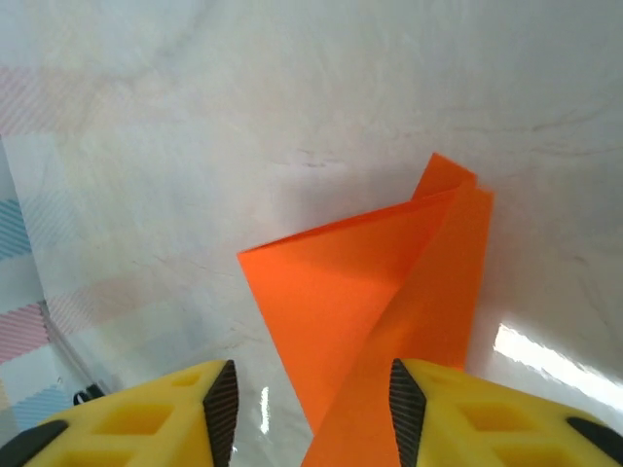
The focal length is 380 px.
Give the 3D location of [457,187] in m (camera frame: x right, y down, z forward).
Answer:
(0.039, -0.012, 0.100)

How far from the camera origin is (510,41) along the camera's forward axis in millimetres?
83

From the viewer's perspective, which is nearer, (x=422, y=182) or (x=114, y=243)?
(x=422, y=182)

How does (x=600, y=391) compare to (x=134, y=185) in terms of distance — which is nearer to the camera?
(x=600, y=391)

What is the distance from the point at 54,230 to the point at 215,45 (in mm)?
355

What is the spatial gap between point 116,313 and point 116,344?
0.047 metres

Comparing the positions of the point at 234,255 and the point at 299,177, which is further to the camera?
the point at 234,255

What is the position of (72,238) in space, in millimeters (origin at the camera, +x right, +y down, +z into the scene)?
(-227, 4, 368)

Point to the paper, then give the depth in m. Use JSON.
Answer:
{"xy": [370, 292], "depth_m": 0.120}

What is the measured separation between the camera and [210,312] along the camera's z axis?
0.704 feet

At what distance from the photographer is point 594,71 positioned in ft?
0.247

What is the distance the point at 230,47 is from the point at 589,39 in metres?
0.115

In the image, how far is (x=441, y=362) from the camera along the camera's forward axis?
0.364 feet

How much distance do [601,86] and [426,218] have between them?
4.6 centimetres

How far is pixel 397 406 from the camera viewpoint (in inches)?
3.40

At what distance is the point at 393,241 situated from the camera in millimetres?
111

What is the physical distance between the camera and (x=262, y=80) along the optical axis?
0.138 m

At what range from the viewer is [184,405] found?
68 millimetres
